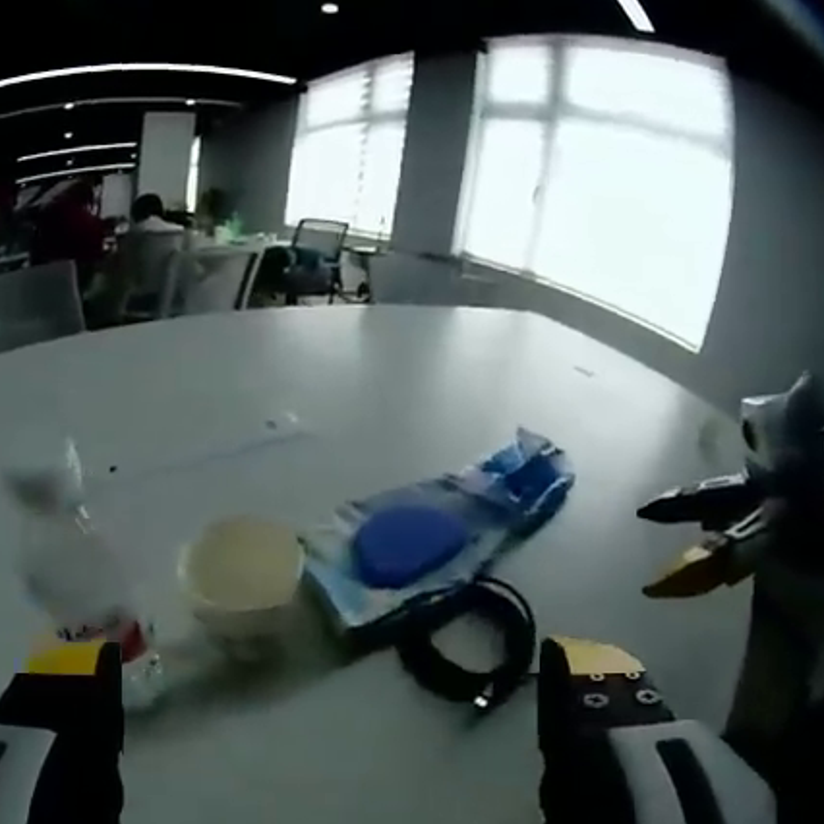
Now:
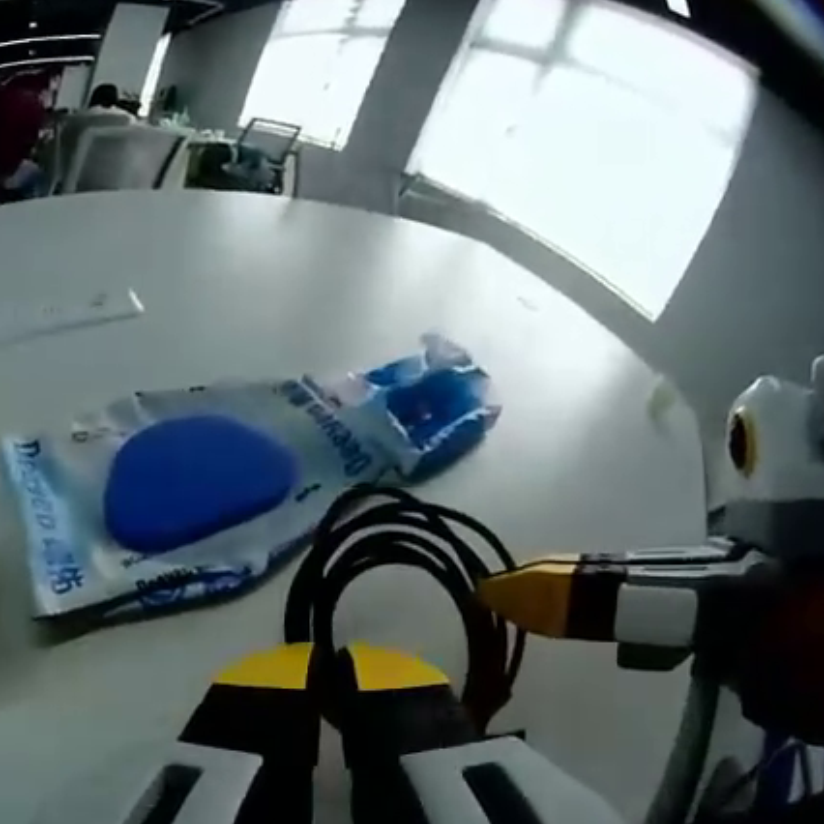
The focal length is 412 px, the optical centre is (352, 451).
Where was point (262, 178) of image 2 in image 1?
[321, 277]
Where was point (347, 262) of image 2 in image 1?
[444, 368]
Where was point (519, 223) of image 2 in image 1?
[563, 285]
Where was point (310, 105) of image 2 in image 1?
[350, 198]
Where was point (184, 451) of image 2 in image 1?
[397, 525]
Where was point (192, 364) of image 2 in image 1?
[370, 467]
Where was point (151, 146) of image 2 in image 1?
[230, 264]
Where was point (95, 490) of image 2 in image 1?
[344, 559]
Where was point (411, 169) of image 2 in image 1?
[456, 250]
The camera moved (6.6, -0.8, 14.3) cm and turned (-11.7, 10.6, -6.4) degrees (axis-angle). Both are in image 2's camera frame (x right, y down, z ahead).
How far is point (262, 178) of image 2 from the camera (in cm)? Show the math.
In image 1: (321, 277)
Lens distortion: too large to triangulate
Estimated depth ~ 229.0 cm
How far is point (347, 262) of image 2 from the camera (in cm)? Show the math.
In image 1: (444, 368)
Lens distortion: too large to triangulate
Estimated depth ~ 55.0 cm
